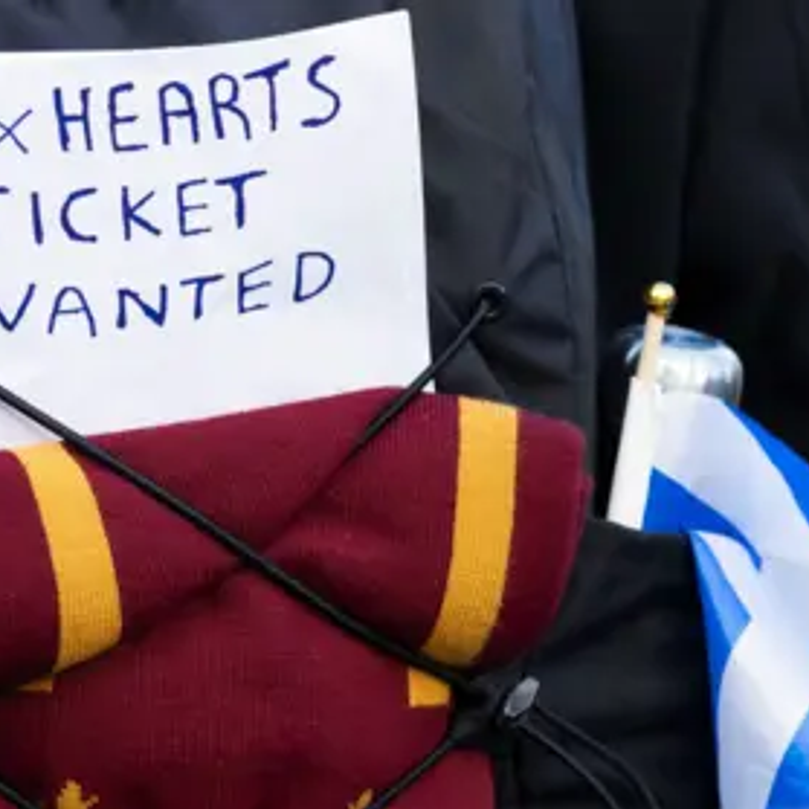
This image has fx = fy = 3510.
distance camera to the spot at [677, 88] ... 5 ft
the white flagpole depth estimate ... 4 ft
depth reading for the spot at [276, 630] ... 4 ft
